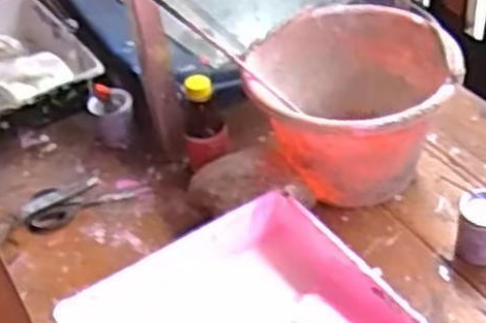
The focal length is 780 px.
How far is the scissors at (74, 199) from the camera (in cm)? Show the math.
Edge pixels: (26, 227), (139, 182)
True size across the line of sight ≈ 15.6 cm
Apparent size = √((139 − 26)² + (227 − 182)²) = 122 px
Depth = focal length × true size ÷ apparent size = 780 × 15.6 ÷ 122 = 99.7 cm
